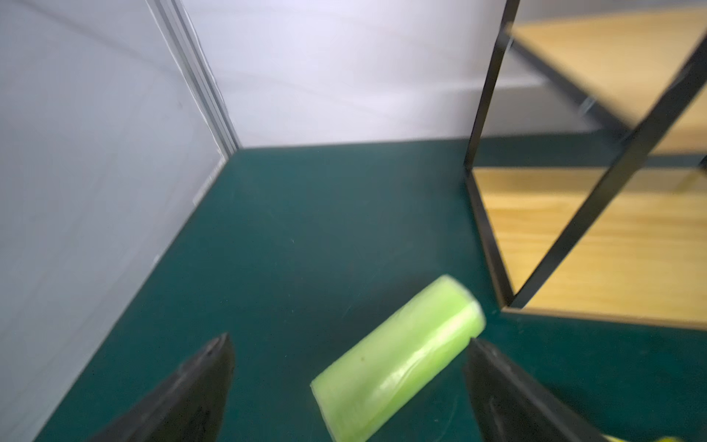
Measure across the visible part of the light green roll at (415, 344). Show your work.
Actual span ≈ 13.7 cm
Edges: (325, 422), (472, 296)
Span in the image = √((472 − 325)² + (422 − 296)²) = 194 px
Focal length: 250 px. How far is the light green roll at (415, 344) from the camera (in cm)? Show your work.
Depth = focal length × actual span ÷ span in the image = 250 × 13.7 ÷ 194 = 17.7 cm
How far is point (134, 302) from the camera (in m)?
0.28
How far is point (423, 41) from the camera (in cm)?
37.6
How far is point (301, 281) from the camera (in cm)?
27.6
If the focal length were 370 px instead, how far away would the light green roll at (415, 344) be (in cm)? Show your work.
Depth = focal length × actual span ÷ span in the image = 370 × 13.7 ÷ 194 = 26.1 cm
